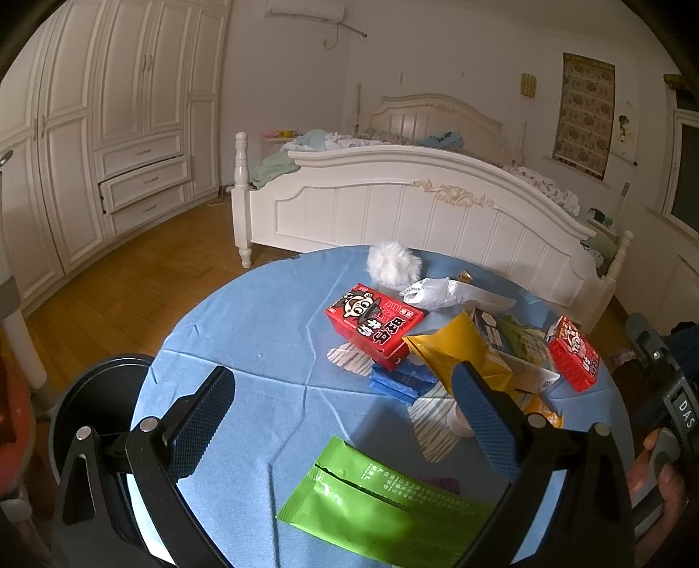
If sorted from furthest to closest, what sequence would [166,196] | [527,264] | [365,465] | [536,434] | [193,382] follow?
[166,196] > [527,264] > [193,382] > [365,465] > [536,434]

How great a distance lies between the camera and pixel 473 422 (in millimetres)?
83

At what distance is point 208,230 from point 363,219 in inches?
48.08

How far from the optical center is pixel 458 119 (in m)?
2.260

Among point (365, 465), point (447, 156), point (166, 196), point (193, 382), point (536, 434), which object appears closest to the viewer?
point (536, 434)

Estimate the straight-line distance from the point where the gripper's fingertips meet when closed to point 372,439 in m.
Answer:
0.098

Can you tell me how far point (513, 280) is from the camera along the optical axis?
1026 mm

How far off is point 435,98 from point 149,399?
3.184 m

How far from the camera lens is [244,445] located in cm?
16.6

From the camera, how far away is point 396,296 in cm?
31.7

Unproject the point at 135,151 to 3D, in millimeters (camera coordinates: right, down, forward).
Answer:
(-1496, -1015, 1307)

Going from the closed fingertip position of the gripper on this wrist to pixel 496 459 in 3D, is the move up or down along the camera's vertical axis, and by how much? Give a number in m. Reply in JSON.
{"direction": "down", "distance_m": 0.018}

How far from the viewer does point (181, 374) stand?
199 mm

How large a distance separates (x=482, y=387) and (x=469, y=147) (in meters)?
3.083

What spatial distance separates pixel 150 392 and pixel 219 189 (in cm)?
273.7

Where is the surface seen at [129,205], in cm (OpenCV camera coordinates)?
(-155.4, -63.2, 142.3)

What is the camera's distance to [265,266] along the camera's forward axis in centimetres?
35.7

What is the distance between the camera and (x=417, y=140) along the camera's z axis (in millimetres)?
2502

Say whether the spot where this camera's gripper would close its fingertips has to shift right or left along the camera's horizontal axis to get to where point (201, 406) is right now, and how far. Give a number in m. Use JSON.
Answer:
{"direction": "left", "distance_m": 0.047}

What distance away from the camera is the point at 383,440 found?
18.5cm

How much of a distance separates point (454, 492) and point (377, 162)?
1.012m

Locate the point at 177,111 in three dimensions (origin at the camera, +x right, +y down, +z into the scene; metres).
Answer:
(-1.347, -1.473, 1.510)

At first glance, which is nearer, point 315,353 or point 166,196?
point 315,353

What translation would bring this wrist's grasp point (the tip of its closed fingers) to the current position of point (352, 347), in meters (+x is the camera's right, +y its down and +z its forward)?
(0.009, 0.020, 0.133)

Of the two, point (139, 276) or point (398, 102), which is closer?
point (139, 276)

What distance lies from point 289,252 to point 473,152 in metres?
2.328
